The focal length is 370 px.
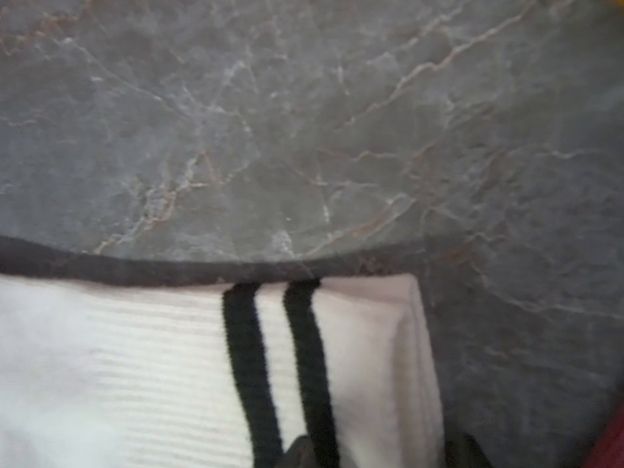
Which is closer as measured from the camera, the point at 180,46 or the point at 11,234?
the point at 180,46

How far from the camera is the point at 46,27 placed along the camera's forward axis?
0.413ft

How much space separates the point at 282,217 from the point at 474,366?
0.060 metres

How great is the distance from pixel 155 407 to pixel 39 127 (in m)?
0.089

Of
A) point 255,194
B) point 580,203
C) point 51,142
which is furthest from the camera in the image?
point 51,142

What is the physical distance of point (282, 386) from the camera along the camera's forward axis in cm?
10.3

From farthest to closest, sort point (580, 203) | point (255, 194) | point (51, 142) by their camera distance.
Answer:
point (51, 142) → point (255, 194) → point (580, 203)

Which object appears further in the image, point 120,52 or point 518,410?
point 120,52

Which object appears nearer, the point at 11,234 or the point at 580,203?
the point at 580,203

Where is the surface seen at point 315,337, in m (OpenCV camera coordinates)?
(0.002, 0.025, 0.095)

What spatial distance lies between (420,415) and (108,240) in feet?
0.350

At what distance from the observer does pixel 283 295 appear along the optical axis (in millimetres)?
100

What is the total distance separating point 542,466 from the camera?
8.0 centimetres

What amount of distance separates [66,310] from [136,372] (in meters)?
0.029

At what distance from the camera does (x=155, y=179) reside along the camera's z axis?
118mm

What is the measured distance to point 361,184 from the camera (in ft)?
0.293

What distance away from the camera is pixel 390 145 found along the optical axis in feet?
0.278

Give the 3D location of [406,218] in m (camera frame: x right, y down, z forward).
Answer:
(0.023, -0.004, 0.086)

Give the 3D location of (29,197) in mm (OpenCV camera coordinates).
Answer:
(-91, -11, 143)

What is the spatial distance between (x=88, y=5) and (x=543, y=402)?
0.153 meters

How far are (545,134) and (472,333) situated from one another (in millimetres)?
44

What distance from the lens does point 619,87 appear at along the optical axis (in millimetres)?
62

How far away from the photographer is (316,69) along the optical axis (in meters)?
0.090
